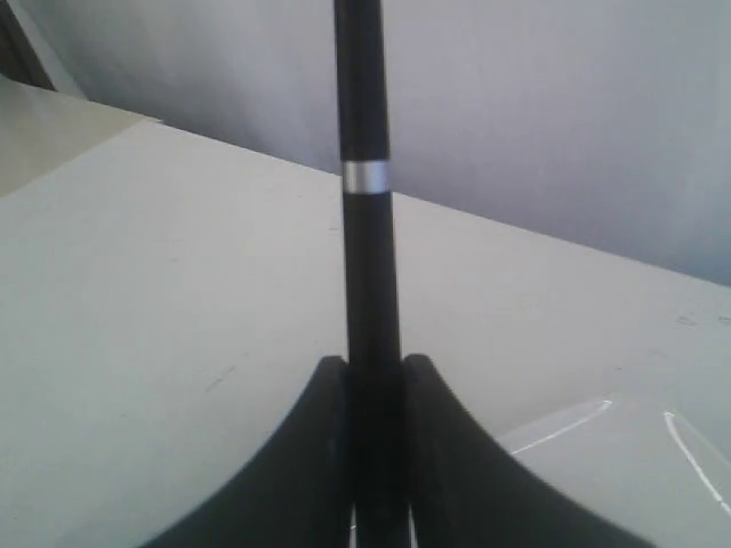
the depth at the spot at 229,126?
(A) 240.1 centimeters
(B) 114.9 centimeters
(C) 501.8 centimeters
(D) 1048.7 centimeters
B

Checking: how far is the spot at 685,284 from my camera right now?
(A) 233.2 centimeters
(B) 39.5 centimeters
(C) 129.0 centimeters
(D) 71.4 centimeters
B

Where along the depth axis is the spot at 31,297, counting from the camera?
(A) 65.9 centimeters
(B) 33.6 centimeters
A

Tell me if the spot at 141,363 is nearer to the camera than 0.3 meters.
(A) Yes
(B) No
B

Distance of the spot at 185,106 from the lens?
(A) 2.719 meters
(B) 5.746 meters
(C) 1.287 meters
C

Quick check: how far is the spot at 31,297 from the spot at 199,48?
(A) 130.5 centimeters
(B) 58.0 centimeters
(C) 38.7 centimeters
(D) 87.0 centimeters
B

